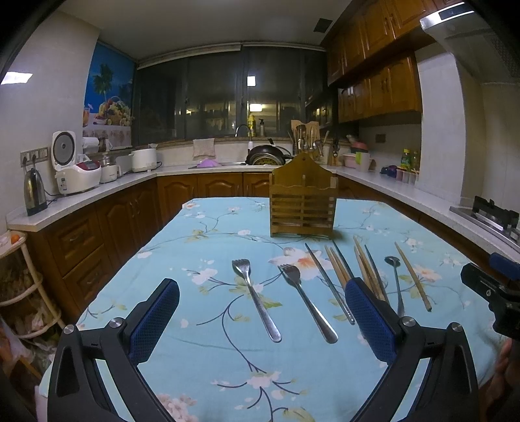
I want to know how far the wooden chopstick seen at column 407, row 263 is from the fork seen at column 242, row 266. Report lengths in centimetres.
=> approximately 32.1cm
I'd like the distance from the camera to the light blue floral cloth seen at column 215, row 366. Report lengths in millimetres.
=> approximately 157mm
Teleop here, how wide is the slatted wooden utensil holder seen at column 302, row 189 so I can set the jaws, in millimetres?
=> approximately 145mm
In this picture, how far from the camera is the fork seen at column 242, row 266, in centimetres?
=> approximately 33.2cm
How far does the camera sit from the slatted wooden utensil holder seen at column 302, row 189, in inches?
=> approximately 16.0in
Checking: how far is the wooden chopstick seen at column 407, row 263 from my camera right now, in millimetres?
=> approximately 318mm
